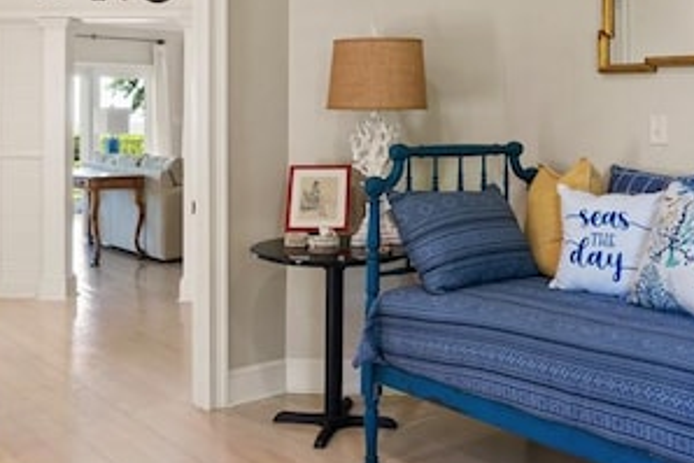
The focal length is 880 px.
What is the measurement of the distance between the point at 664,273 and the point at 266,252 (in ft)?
5.17

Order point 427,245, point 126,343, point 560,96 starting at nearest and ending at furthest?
point 427,245 → point 560,96 → point 126,343

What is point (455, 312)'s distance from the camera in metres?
2.84

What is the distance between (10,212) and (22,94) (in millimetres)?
798

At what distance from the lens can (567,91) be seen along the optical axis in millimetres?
3549

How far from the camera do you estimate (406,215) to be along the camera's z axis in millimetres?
3104

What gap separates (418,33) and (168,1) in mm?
2488

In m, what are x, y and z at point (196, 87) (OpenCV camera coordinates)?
(-0.63, -0.62, 3.75)

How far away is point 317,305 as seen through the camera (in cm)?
401

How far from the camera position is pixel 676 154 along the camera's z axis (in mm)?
3164

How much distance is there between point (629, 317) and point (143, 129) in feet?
30.9

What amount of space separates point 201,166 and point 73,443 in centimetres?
117

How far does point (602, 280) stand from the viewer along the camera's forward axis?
283 cm

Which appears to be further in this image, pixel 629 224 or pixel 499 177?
pixel 499 177

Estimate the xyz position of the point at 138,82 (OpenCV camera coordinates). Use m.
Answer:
(-2.66, -1.94, 11.45)

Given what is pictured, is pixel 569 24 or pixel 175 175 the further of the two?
pixel 175 175

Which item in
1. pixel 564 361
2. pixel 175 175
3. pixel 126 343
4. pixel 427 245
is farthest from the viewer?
pixel 175 175

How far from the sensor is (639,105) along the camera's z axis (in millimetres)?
3276

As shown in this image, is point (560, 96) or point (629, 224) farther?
point (560, 96)

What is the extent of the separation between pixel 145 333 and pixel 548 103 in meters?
2.71

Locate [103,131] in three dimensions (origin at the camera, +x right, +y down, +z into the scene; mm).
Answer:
(-3066, -1297, 11416)

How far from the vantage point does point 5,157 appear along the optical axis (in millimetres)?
6090

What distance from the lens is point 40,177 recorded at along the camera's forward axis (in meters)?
6.07
